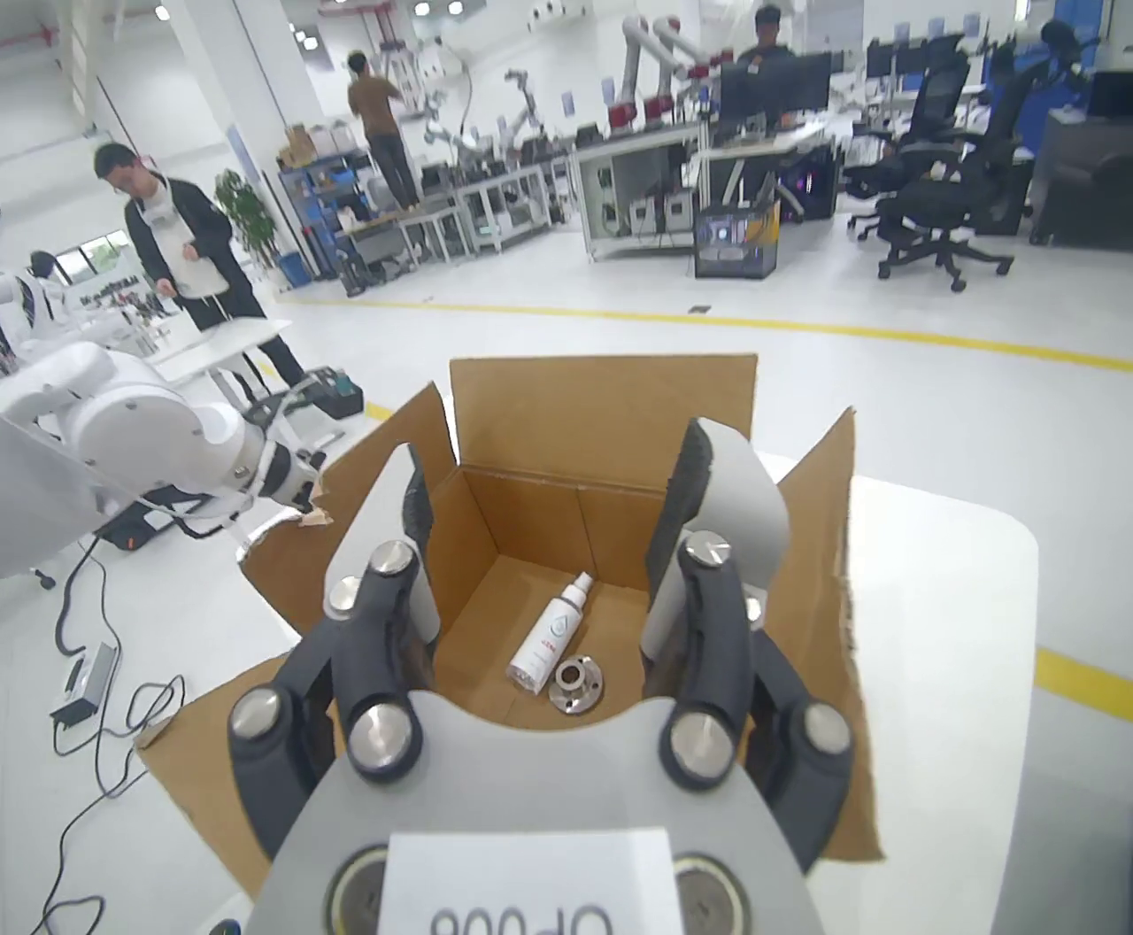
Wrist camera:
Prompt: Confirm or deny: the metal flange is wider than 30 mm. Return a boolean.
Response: true

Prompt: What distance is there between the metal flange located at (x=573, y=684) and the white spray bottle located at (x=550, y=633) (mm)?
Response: 53 mm

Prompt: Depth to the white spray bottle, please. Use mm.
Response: 433 mm

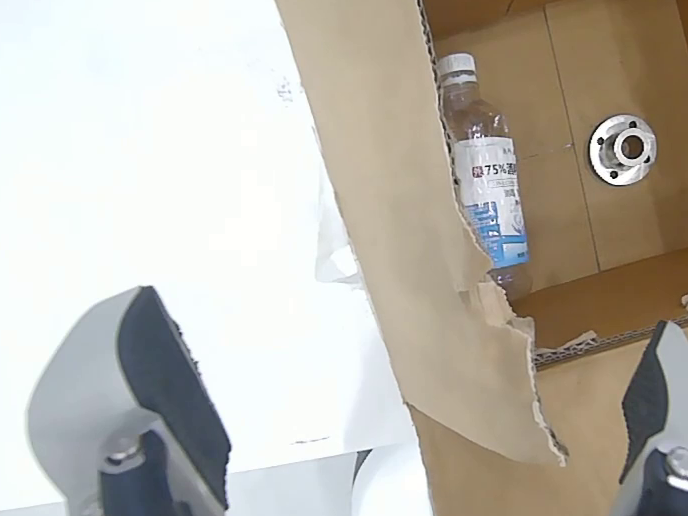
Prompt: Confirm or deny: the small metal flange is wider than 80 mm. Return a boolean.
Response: false

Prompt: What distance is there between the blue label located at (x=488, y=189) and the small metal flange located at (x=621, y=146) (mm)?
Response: 137 mm

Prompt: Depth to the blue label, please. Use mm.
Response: 335 mm

